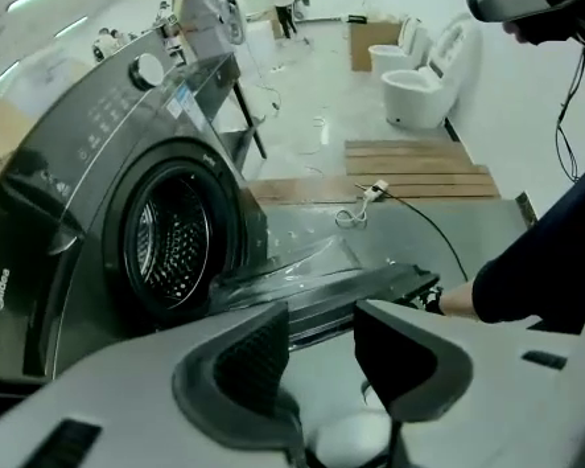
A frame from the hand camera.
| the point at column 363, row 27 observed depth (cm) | 146.0 |
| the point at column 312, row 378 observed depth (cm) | 68.1 |
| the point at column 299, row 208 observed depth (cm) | 99.5 |
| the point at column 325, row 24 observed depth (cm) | 325.3 |
